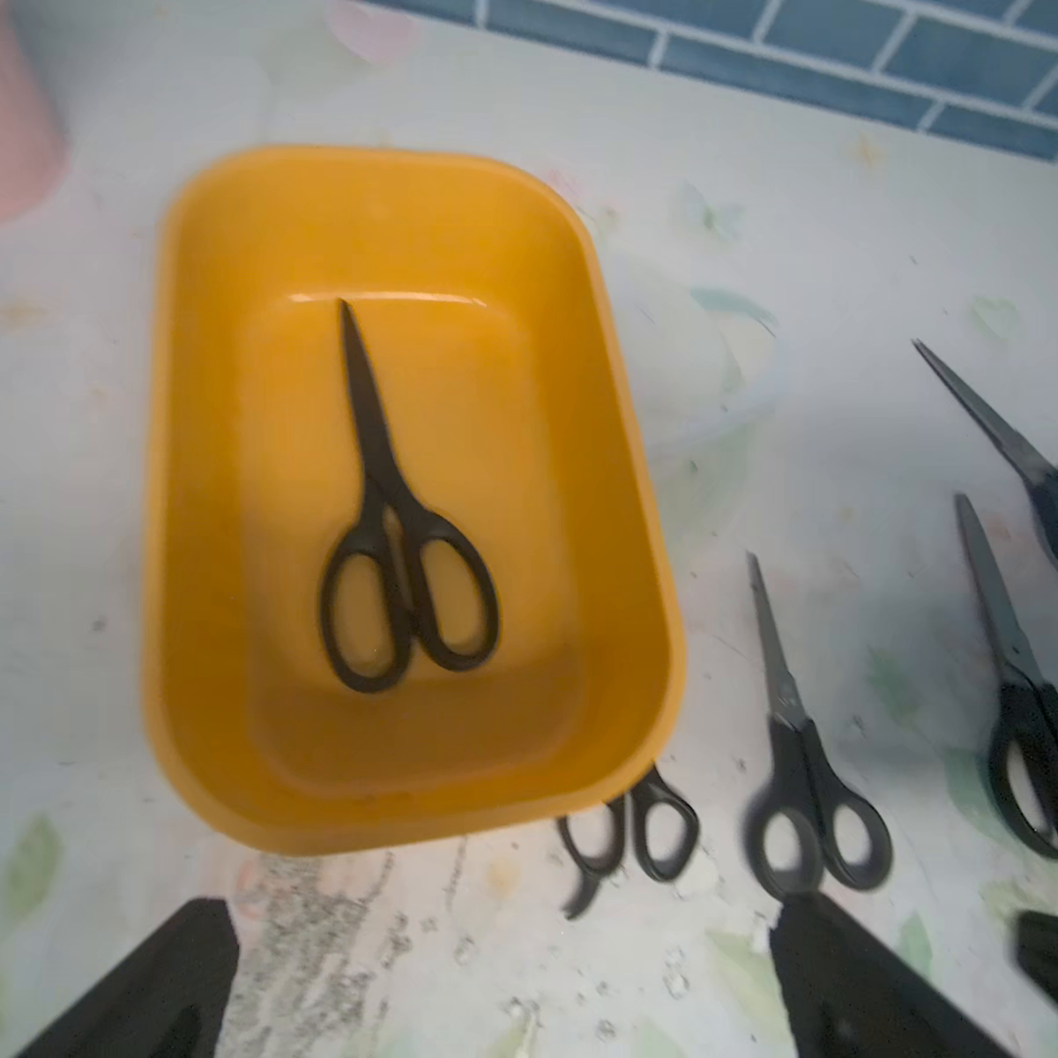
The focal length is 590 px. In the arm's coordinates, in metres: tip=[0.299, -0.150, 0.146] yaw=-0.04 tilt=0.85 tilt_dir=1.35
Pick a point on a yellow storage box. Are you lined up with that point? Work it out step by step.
Yellow storage box: pixel (187, 551)
Going straight down, the gripper lands at: (448, 848)
Offset right in the picture: about -0.086 m
Offset up in the picture: about 0.083 m
Picture right, in the arm's axes = (cos(yaw), sin(yaw)) = (cos(-0.04), sin(-0.04)) = (0.999, -0.040)
Picture up, in the arm's axes = (-sin(yaw), cos(yaw)) = (0.040, 0.999)
Move = offset right * picture right + offset up * picture up = -0.086 * (0.999, -0.040) + 0.083 * (0.040, 0.999) = (-0.083, 0.086) m
Target = tip + move = (0.299, -0.150) + (-0.083, 0.086) = (0.216, -0.064) m
Distance to move = sqrt((-0.083)^2 + 0.086^2) = 0.120 m
Lined up (within 0.02 m)? 0.120 >= 0.02, so no
